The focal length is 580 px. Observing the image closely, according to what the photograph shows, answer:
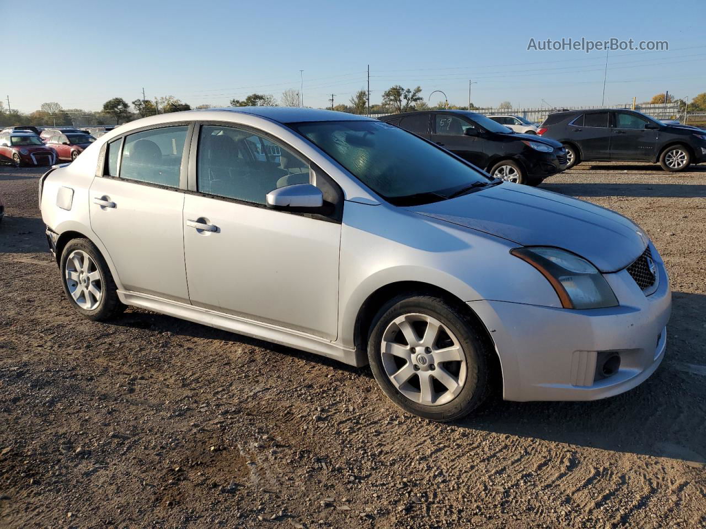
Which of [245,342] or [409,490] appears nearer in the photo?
[409,490]

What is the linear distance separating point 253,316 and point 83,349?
4.91ft

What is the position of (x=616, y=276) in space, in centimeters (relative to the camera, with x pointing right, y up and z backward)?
(136, -6, -298)

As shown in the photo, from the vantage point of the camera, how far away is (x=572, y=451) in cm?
292

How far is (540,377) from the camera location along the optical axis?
2906 millimetres

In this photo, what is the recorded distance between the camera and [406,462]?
9.37 ft

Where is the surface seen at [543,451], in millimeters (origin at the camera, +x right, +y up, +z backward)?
(967, -947, -2932)

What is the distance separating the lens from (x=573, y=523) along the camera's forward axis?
2.40 m

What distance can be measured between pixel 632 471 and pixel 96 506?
2457 mm

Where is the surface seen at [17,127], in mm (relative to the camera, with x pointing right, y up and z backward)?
(-19063, 7829, -32875)

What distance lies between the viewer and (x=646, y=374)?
3.07 meters

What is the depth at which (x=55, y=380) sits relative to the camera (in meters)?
3.80

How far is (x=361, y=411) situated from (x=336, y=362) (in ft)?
2.30

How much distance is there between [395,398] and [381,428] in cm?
20

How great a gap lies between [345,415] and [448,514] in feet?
3.22

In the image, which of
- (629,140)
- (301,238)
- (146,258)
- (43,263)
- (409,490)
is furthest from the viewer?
(629,140)

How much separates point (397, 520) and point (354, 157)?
215 centimetres

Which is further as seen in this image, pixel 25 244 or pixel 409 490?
pixel 25 244

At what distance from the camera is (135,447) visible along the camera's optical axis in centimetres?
300

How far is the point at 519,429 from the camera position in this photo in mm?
3135

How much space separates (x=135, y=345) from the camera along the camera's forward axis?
4.39 metres

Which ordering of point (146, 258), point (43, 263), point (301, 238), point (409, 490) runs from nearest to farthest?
point (409, 490) < point (301, 238) < point (146, 258) < point (43, 263)
